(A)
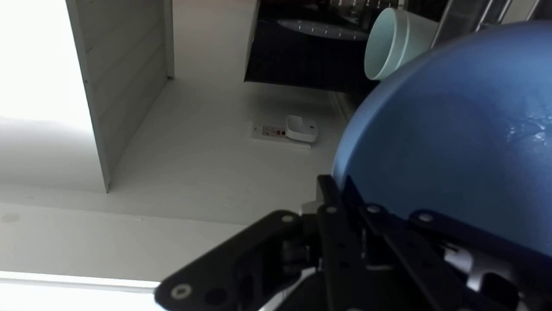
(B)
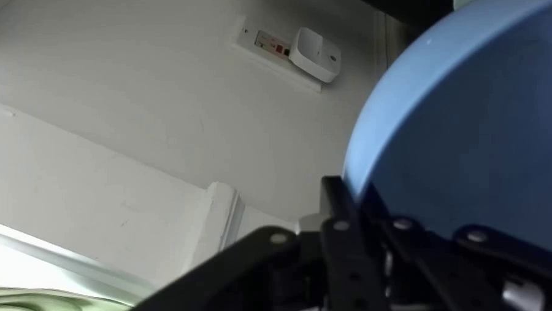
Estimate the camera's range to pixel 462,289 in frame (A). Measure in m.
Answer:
roughly 0.076 m
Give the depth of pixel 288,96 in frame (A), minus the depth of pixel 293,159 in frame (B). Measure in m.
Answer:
0.292 m
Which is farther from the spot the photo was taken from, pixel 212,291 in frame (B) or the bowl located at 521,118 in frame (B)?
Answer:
the bowl located at 521,118 in frame (B)
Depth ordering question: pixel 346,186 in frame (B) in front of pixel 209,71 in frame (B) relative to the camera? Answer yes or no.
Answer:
yes
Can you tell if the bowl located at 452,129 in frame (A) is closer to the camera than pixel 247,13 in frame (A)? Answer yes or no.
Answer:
yes
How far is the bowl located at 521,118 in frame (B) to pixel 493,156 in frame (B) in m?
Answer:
roughly 0.018 m
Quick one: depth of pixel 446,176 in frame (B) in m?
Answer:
roughly 0.185 m
